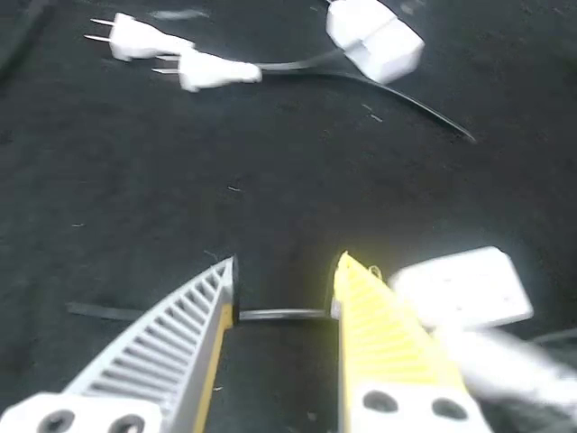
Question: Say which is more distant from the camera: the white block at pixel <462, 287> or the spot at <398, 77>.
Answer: The spot at <398, 77>

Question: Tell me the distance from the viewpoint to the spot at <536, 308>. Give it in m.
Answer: 0.187 m

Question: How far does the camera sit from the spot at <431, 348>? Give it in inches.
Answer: 3.2 in

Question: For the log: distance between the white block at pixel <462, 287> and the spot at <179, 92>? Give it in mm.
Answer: 171 mm

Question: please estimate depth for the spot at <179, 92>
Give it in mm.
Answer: 225 mm

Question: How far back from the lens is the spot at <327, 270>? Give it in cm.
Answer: 18.8 cm

